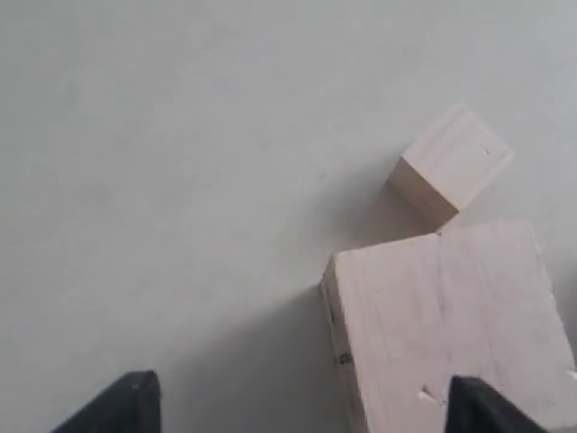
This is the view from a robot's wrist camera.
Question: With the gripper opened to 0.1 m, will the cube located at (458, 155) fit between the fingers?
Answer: yes

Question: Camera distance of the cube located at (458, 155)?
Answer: approximately 0.281 m

